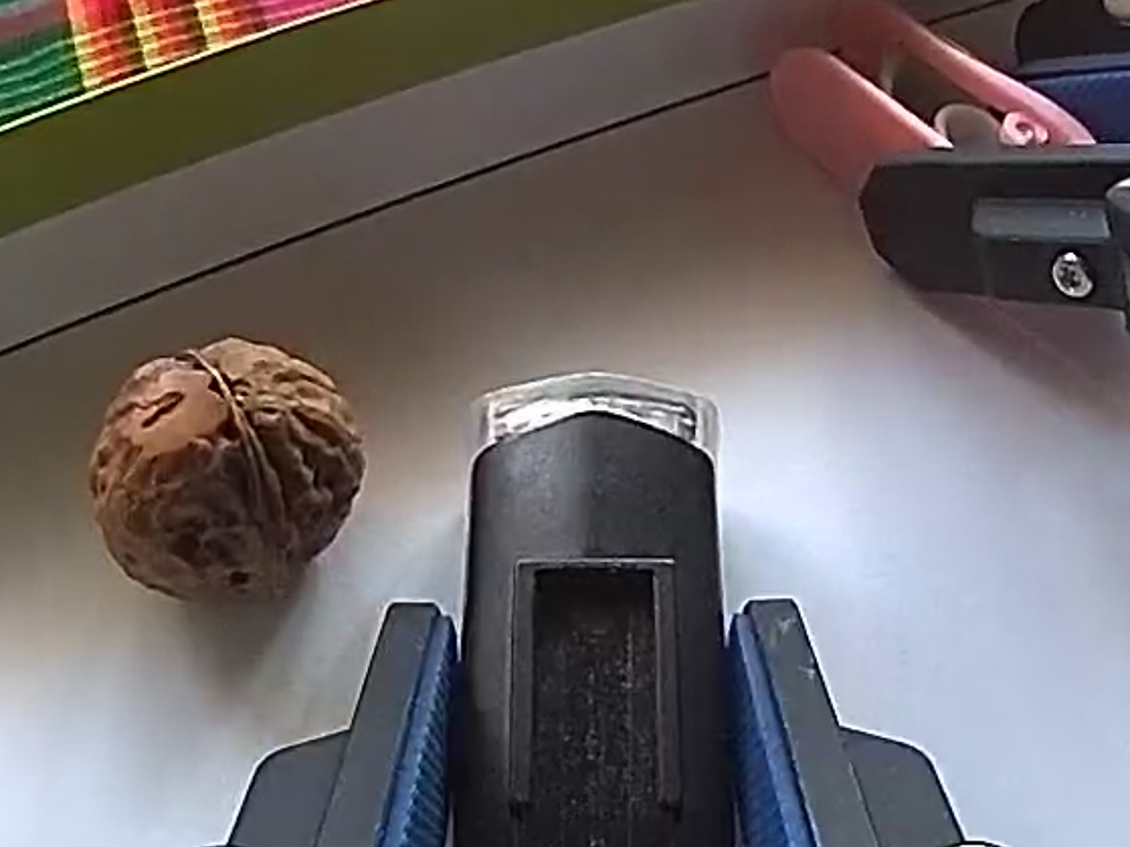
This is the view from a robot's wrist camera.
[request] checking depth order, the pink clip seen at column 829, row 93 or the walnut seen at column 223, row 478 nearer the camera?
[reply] the walnut
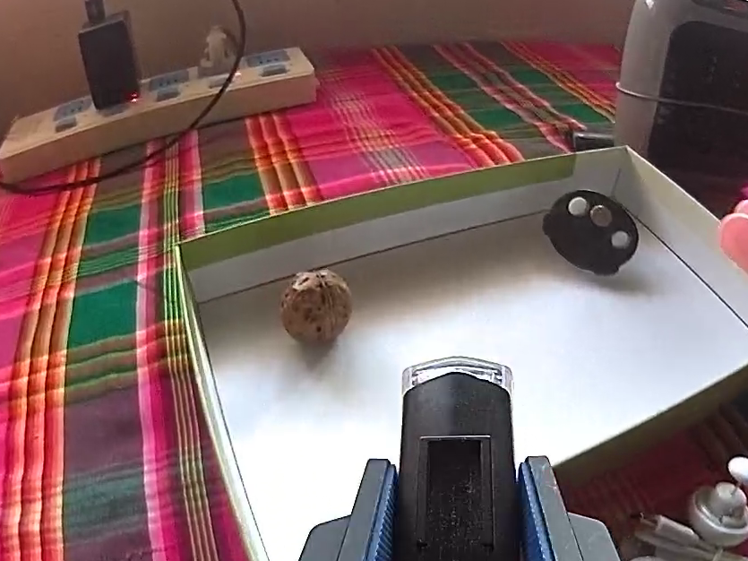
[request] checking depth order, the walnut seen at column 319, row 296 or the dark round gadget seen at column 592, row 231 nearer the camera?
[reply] the walnut
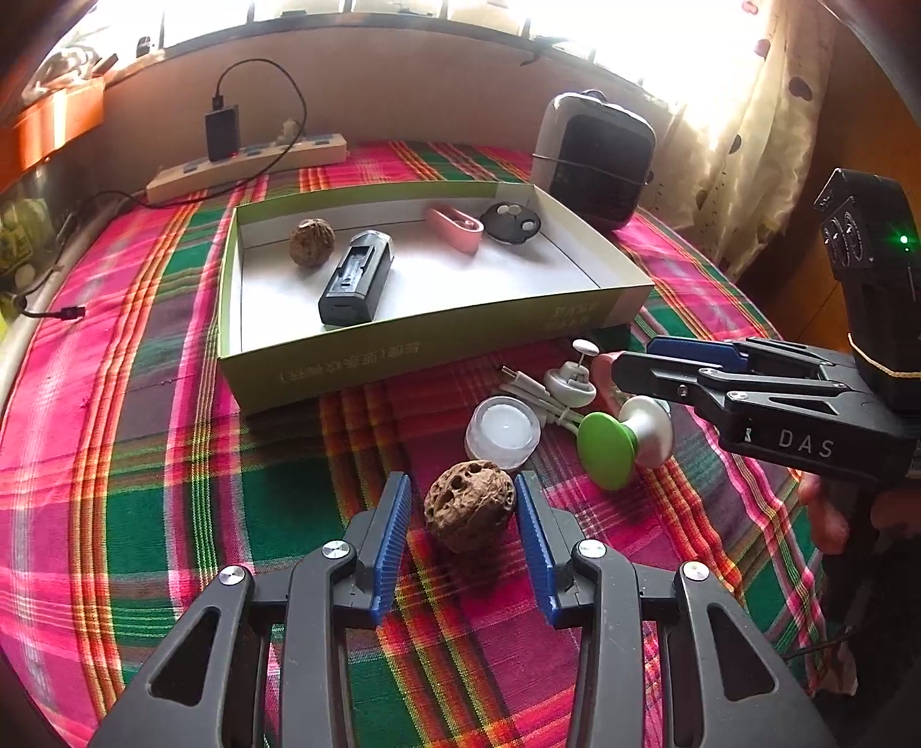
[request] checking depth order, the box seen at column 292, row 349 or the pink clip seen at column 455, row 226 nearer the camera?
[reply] the box
